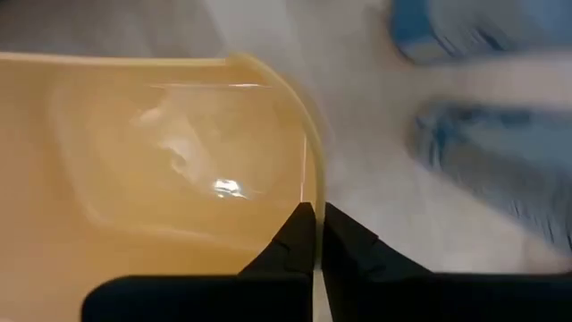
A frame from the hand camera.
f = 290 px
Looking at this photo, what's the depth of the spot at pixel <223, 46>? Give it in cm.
Roughly 19.3 centimetres from the viewpoint.

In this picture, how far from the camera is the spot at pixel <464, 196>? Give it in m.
Depth: 0.229 metres.

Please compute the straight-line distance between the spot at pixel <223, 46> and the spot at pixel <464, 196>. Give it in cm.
The distance is about 21.5 centimetres.

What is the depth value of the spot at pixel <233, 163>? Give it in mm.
Estimated at 207 millimetres.

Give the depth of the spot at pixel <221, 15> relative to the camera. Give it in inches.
About 7.4 inches from the camera.

